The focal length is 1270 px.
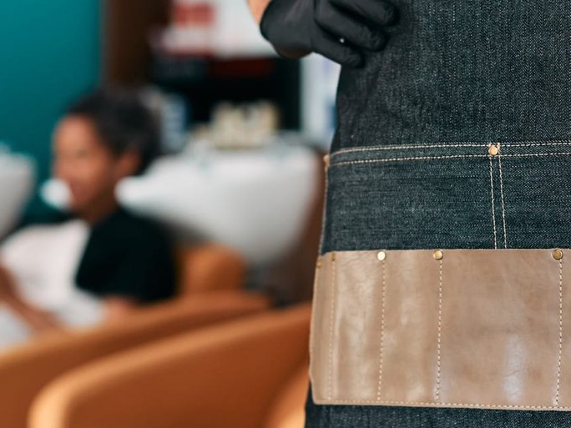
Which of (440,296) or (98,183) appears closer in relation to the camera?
(440,296)

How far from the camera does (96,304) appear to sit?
290 cm

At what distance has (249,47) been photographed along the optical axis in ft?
14.2

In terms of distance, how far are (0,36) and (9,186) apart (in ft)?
2.50

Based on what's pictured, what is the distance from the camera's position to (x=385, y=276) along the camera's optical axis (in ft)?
3.23

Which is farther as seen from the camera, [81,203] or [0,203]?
[0,203]

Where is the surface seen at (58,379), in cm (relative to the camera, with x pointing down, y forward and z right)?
(31, 242, -43)

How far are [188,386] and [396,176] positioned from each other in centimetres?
141

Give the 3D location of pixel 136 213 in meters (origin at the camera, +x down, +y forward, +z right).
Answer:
(0.00, 2.85, -0.33)

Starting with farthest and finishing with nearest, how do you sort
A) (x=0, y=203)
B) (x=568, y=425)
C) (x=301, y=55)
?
1. (x=0, y=203)
2. (x=301, y=55)
3. (x=568, y=425)

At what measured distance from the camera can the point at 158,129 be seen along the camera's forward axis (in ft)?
10.0

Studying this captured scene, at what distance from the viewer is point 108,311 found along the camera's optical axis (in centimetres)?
273

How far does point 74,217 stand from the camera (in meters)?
3.21

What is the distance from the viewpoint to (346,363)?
1.00 meters

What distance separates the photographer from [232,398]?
2396 mm

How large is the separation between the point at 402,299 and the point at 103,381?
1.33m

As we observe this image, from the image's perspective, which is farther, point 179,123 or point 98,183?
point 179,123

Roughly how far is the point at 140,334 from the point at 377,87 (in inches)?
63.4

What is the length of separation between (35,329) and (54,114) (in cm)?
167

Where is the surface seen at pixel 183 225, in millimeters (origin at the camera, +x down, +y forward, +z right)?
(26, 2857, -227)

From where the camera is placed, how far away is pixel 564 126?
936mm

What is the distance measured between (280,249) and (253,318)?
34 cm

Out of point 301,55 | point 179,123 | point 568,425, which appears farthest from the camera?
point 179,123
